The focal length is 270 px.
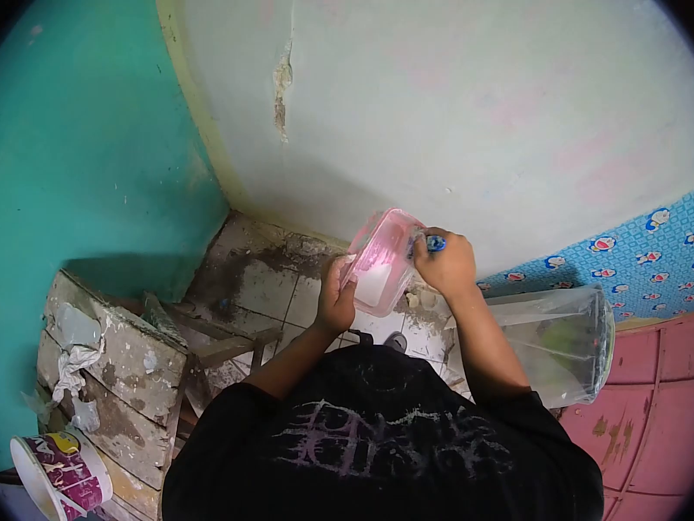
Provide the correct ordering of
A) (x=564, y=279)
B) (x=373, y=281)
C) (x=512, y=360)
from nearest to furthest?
(x=512, y=360)
(x=373, y=281)
(x=564, y=279)

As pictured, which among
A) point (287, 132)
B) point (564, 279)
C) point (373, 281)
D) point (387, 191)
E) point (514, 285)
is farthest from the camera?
point (514, 285)

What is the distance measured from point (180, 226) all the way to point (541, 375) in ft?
5.117

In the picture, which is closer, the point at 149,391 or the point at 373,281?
the point at 149,391

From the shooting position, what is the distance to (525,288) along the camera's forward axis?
1129 millimetres

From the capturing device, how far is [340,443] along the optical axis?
19.9 centimetres

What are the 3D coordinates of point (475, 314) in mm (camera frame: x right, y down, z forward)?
(179, 74, 335)

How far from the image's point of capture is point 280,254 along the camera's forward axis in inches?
54.95

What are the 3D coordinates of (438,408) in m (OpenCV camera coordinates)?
(0.106, 0.169, 0.260)

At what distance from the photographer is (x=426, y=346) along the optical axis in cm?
140.8

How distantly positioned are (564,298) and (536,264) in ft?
0.716

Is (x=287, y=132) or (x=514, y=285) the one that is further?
(x=514, y=285)

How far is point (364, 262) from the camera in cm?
50.9

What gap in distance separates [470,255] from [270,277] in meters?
1.161

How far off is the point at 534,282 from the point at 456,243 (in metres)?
1.028

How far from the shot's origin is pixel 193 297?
4.088 ft

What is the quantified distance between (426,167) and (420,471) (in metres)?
0.694

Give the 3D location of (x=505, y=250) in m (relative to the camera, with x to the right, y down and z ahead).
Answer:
(0.638, -0.045, 0.943)

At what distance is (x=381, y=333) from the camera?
4.589 feet

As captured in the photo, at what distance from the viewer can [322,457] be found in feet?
0.594

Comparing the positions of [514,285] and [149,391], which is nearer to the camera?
[149,391]

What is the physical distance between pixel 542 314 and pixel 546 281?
1.074 feet

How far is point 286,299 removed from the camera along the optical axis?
1.345 meters
